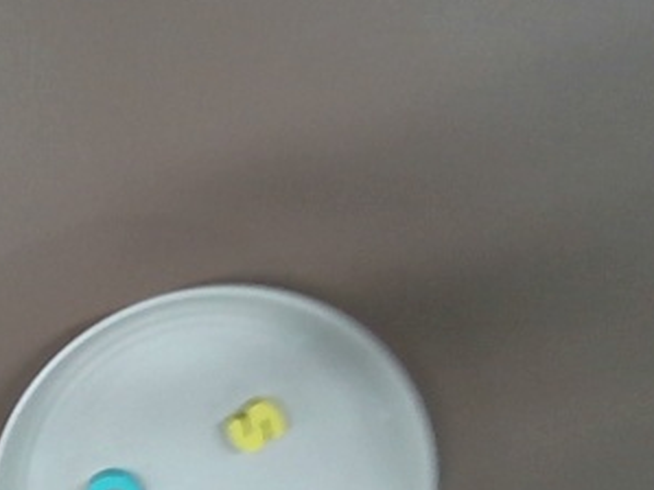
Looking at this photo, what's the depth of the point at [112, 60]?
34.8 centimeters.

Please tell me the depth of the point at [224, 254] as seen from the camera.
37.2 centimeters.

Q: distance between the point at [127, 482] and the point at [200, 296]?
9.2 centimeters.

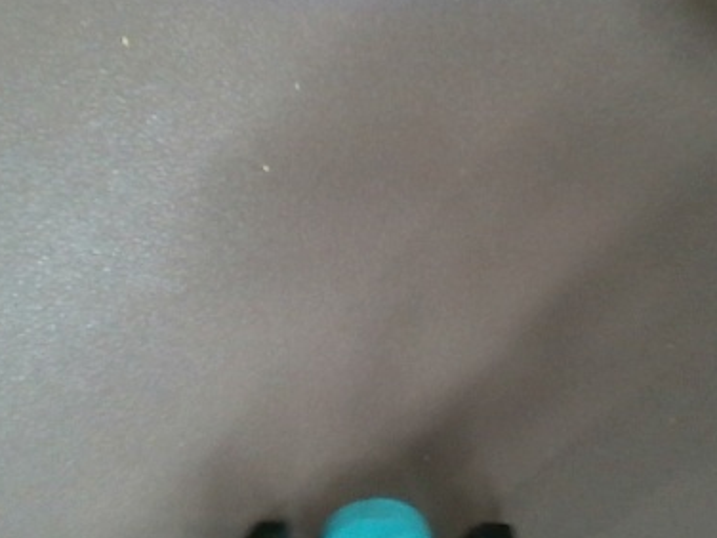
Looking at this photo, what's the depth of the point at [286, 477]?
15.4 centimeters.

Please tell me the depth of the point at [336, 447] as seen from the camera.
15.3 centimeters.

Q: distance between the point at [302, 451] and the point at [336, 447]?
0.7 centimeters.

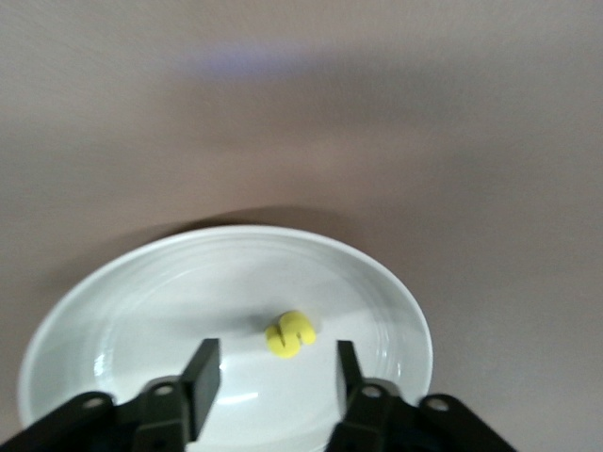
Looking at this photo, what's the depth of the point at [163, 94]?
14.6 centimeters.

Please tell me the depth of the point at [506, 395] as seen from the camera.
26.2 centimeters.

Q: distance between the point at [543, 169] and the point at [477, 242]?
5.0 centimeters.

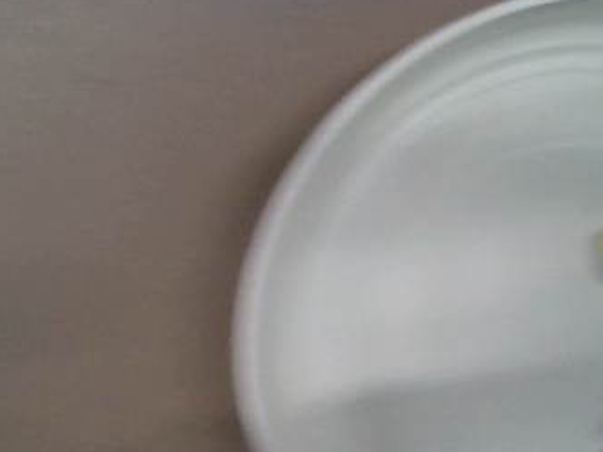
Looking at this photo, what's the depth of the point at [545, 213]?
20.7 centimeters.

Please tell me the depth of the point at [573, 423] as seen from the camera.
22.1 centimeters.

Q: distance between the point at [202, 240] and the point at [545, 213]?
10.3 centimeters.

